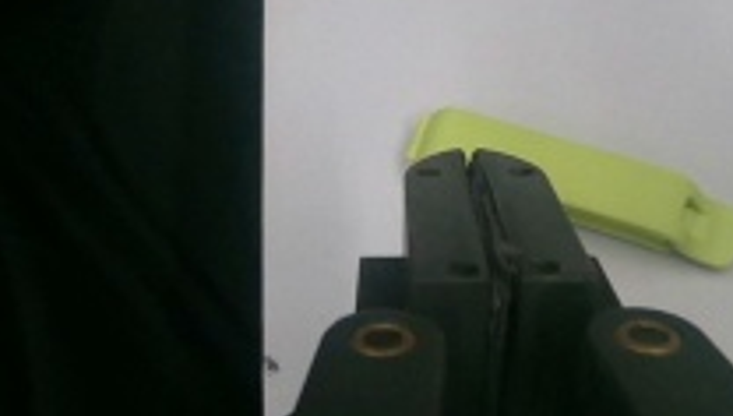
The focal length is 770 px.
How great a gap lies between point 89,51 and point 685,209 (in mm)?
227

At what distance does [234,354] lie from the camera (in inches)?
10.02

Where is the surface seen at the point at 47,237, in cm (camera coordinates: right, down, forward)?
(-10.6, 1.0, 26.1)

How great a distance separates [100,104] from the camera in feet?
0.928

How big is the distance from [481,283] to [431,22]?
4.31 inches

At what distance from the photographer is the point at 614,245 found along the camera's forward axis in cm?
15.3

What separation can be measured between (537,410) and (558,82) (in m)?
0.102

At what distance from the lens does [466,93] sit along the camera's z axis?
0.544 feet

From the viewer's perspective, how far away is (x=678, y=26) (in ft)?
0.543

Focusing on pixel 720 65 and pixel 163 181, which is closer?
pixel 720 65

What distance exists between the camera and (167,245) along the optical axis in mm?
269

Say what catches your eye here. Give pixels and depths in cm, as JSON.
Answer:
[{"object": "clip", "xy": [579, 188], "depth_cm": 14.6}]

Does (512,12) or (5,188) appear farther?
(5,188)

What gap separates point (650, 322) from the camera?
0.072m

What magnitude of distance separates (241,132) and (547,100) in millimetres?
145

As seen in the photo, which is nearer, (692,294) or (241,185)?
(692,294)

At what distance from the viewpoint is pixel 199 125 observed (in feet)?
0.926

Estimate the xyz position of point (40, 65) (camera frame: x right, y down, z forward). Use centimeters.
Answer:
(-12.0, -5.3, 28.5)
